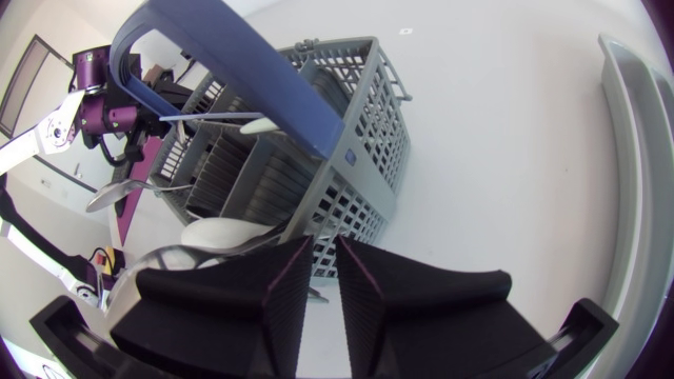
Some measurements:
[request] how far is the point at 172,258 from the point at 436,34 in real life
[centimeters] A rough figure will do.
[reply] 36 centimeters
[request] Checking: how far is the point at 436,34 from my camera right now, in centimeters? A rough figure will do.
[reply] 26 centimeters
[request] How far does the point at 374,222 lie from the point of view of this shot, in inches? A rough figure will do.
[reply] 6 inches
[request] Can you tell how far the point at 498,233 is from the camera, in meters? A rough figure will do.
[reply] 0.15 meters
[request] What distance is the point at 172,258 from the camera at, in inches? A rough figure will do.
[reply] 3 inches
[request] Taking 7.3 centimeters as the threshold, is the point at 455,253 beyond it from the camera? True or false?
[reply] true
